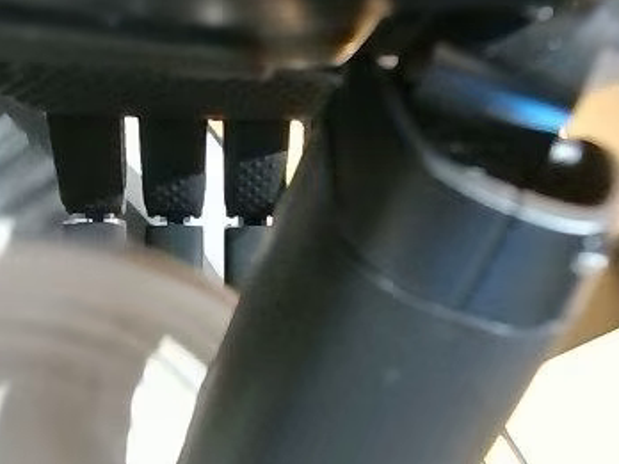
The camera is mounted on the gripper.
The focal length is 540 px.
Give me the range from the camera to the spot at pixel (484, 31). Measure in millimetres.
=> Approx. 52 millimetres.
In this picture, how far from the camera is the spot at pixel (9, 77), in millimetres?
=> Approx. 65 millimetres.
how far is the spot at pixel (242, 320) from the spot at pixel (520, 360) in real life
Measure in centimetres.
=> Approx. 3.0 centimetres.
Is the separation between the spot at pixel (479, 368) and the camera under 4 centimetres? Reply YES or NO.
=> NO.
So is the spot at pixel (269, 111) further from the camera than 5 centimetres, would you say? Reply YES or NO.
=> YES.
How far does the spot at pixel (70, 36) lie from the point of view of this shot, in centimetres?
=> Approx. 5.2 centimetres.
